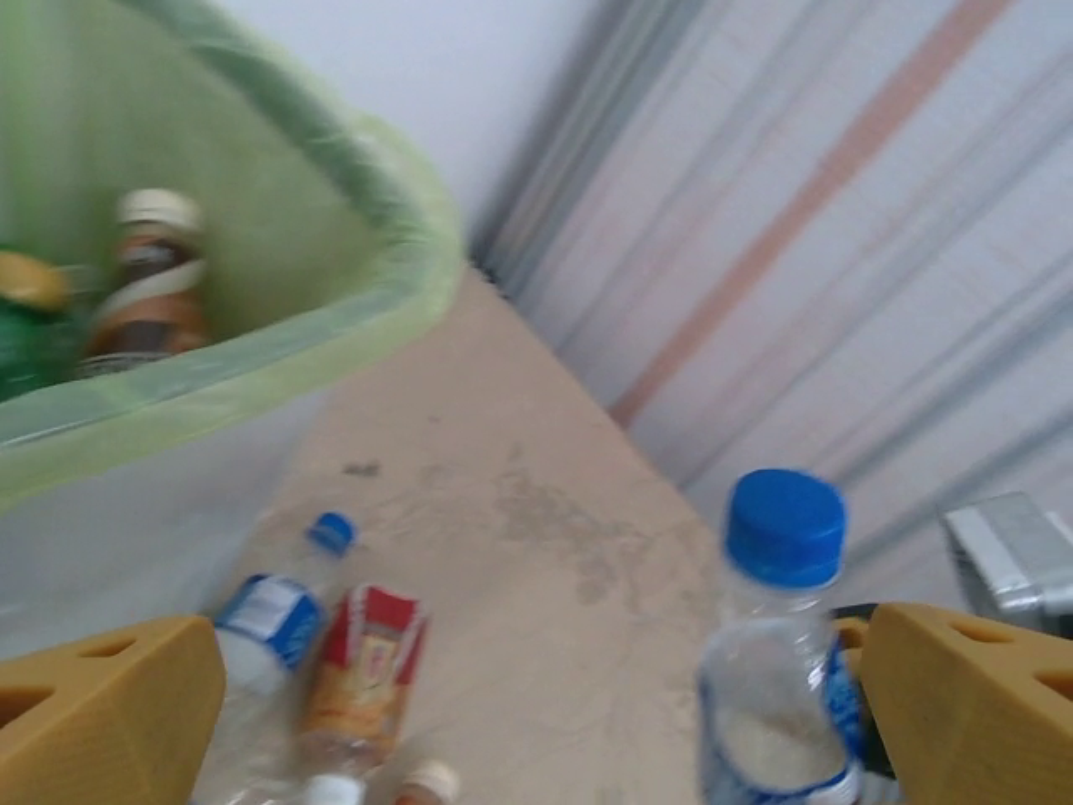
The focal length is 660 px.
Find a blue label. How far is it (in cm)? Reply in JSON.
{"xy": [274, 611], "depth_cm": 37.5}
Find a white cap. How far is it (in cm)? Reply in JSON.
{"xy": [433, 775], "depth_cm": 38.4}
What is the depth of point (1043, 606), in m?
0.16
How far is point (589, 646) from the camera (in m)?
0.54
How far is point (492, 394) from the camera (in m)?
0.69
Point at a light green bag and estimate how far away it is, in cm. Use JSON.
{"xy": [332, 250], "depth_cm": 27.8}
